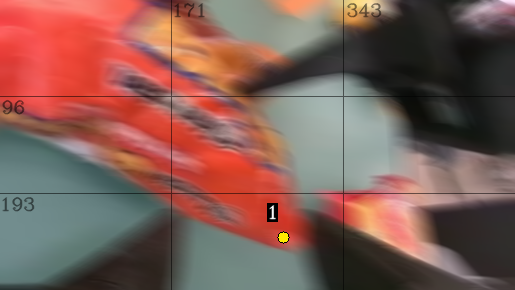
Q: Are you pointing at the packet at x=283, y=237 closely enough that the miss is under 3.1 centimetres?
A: yes
